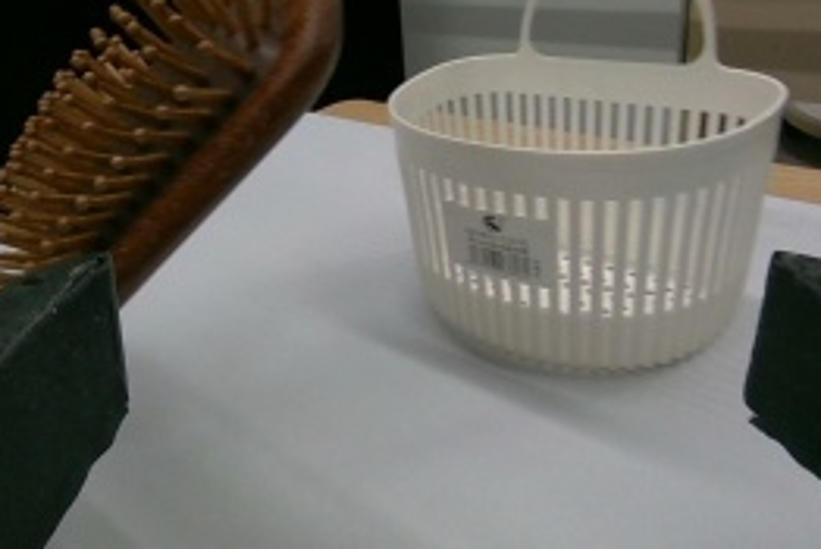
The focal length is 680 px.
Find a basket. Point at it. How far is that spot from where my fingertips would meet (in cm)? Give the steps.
Where the fingertips would meet: pixel (428, 274), depth: about 11.2 cm
Basket: pixel (584, 164), depth: about 23.0 cm
Forward = object depth - fingertip depth = 23.0 - 11.2 = 11.8 cm
Right of the fingertips: about 6.2 cm
Down from the fingertips: about -3.0 cm
Total distance = sqrt(forward^2 + right^2 + down^2) = sqrt(11.8^2 + 6.2^2 + (-3.0)^2) = 13.7 cm
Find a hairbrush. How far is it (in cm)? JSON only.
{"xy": [170, 105], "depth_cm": 15.9}
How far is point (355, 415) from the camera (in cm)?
27.7
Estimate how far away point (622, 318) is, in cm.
26.0
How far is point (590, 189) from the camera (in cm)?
23.5
